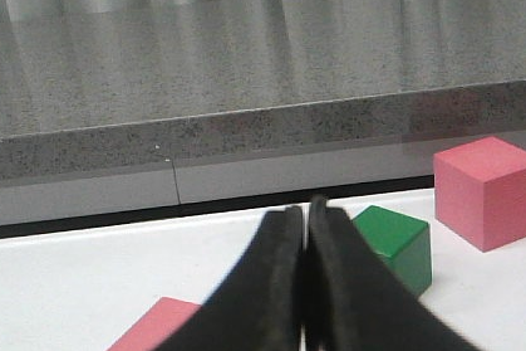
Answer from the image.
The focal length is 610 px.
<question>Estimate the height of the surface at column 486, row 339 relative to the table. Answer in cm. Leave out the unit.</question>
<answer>0.0</answer>
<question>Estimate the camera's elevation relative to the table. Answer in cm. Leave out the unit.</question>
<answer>27.4</answer>
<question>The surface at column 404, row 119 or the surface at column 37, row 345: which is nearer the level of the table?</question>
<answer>surface at column 37, row 345</answer>
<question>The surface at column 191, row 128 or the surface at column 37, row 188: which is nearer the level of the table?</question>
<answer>surface at column 37, row 188</answer>
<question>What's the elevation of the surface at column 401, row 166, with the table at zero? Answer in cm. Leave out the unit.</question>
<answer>2.5</answer>
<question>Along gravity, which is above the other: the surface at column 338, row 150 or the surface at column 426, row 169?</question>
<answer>surface at column 338, row 150</answer>
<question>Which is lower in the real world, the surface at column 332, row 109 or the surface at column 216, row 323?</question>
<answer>surface at column 332, row 109</answer>
